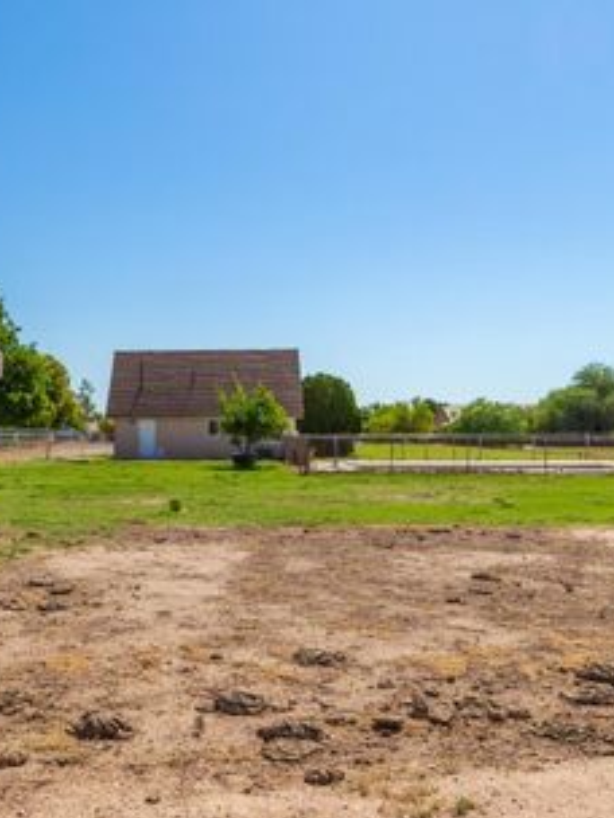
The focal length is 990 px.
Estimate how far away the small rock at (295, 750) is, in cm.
462.5
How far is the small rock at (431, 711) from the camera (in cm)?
519.5
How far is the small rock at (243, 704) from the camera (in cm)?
532.2
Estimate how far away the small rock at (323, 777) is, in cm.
423.4
